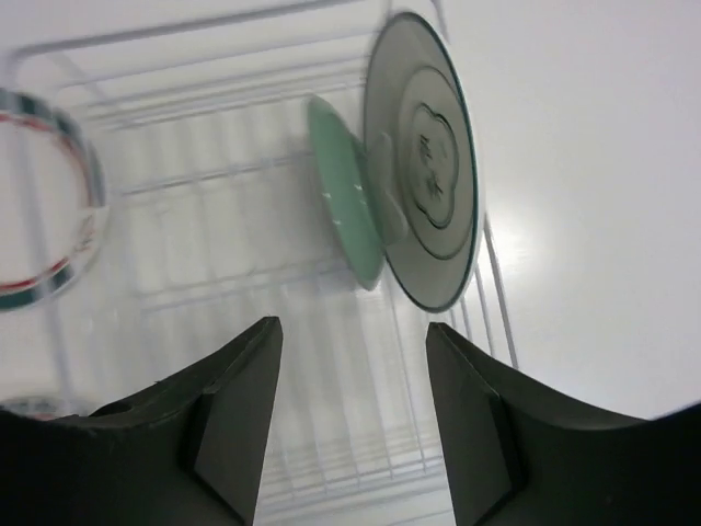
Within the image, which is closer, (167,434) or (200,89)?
(167,434)

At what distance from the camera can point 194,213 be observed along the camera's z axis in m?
0.404

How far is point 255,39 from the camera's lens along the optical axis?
0.413 metres

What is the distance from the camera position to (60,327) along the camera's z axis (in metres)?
0.394

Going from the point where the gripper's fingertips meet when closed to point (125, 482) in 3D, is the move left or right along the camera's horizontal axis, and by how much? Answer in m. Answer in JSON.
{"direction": "left", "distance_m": 0.027}

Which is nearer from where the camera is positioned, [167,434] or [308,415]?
[167,434]

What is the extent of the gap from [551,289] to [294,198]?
0.867 feet

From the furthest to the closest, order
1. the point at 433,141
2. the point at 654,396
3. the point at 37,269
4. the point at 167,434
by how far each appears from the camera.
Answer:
the point at 654,396 → the point at 37,269 → the point at 433,141 → the point at 167,434

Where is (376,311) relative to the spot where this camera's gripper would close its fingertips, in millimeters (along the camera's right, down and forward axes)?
(20, 20, 262)

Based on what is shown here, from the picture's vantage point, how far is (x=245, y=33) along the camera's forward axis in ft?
1.354

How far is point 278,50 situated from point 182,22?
0.316 ft

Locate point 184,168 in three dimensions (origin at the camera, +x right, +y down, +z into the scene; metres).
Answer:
(-0.164, -0.095, 0.405)

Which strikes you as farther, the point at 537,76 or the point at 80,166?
the point at 537,76

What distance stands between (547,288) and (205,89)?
0.381m

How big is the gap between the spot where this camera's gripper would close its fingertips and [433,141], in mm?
185

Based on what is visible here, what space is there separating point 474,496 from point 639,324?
1.357 ft

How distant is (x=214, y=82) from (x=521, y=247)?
336mm

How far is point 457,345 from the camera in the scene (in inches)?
4.59

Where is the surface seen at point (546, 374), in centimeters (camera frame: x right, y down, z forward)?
(18.2, 10.3, 41.5)

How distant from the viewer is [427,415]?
0.410 meters

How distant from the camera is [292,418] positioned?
1.323ft

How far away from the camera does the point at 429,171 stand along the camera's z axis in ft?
0.996

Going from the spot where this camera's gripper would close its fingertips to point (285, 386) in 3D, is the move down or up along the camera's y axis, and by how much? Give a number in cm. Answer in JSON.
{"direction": "down", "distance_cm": 8.9}

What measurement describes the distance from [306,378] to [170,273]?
0.527 ft

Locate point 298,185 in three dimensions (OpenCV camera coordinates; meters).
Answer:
(-0.057, -0.079, 0.410)

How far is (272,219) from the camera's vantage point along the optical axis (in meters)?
0.408

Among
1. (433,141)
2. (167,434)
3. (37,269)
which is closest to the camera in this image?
(167,434)
